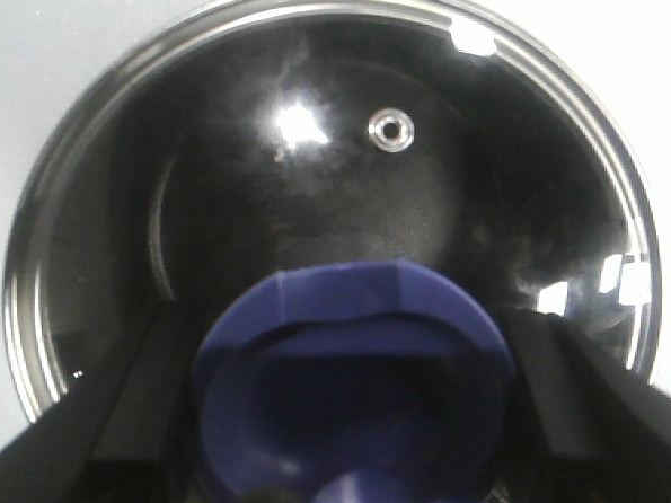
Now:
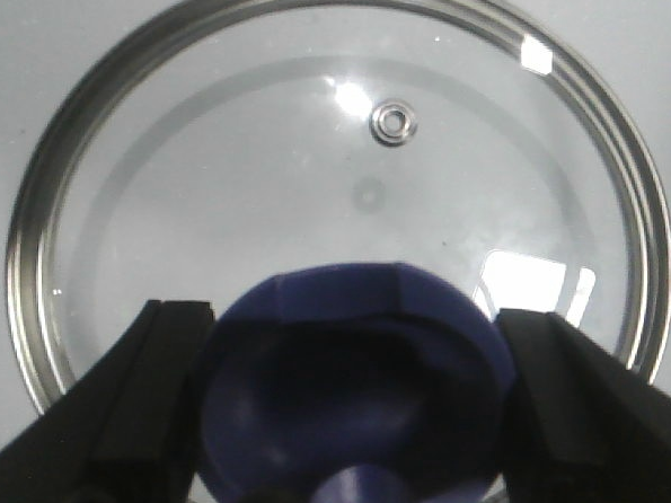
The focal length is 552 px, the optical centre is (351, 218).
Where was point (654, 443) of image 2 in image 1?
on the gripper
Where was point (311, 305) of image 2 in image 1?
moved
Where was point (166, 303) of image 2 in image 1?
on the gripper
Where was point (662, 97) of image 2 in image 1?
[4, 181]
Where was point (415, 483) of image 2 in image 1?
on the gripper
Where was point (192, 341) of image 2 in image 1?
on the gripper
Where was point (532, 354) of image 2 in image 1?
on the gripper
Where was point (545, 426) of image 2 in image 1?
on the gripper
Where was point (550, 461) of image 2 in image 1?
on the gripper
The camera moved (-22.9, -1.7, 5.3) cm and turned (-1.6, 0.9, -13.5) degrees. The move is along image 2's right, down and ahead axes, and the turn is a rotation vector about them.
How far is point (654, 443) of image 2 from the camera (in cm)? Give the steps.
In image 1: it moves with the camera, so can't triangulate
Depth by eye ~ 7.2 cm
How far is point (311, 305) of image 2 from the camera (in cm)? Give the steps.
In image 1: it moved, so can't triangulate
Depth by eye ~ 8.5 cm
